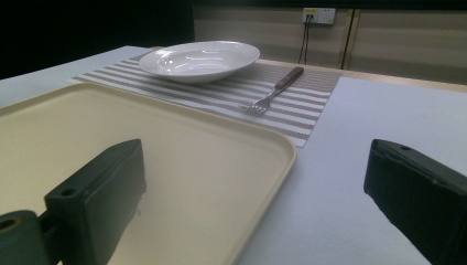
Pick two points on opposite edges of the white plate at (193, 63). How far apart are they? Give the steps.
Actual size ≈ 19.3 cm
Edge pixels: (140, 66), (258, 58)
Size in pixels = √((258 - 140)² + (66 - 58)²) = 118 px
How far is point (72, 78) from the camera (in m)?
0.45
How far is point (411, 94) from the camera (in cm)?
33.6
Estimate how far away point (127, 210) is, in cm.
7.5
